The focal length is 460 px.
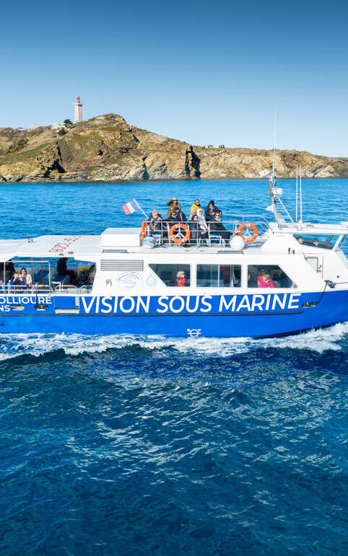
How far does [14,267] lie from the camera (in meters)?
19.3

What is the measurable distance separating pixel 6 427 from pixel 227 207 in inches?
2171

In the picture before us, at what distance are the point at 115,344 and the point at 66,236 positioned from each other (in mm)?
6212

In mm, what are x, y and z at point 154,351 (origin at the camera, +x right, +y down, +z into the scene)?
(-712, 2648, 16545)

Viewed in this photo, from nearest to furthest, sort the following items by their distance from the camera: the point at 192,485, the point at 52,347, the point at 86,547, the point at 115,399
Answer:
the point at 86,547 → the point at 192,485 → the point at 115,399 → the point at 52,347

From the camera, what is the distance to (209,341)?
1715 cm

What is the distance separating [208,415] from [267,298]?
5.74 m

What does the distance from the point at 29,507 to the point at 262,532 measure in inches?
184

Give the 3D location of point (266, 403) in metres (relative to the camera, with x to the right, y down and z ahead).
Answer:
(2.68, 3.63, 13.20)

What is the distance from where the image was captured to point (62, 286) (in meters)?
17.6

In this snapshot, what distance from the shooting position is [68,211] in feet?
190

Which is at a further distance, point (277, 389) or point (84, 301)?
point (84, 301)

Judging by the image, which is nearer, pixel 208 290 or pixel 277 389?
pixel 277 389

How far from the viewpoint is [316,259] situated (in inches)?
704

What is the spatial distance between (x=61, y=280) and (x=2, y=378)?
4993 mm

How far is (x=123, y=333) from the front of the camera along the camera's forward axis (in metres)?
17.3

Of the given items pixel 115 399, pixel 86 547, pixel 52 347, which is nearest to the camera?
pixel 86 547

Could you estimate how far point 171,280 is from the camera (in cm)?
1705

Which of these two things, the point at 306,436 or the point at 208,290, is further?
the point at 208,290

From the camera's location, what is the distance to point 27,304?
56.4 feet

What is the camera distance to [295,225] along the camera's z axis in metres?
18.3

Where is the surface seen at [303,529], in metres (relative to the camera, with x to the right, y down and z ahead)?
(2.50, 4.86, 8.77)

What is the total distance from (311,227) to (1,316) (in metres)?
12.4
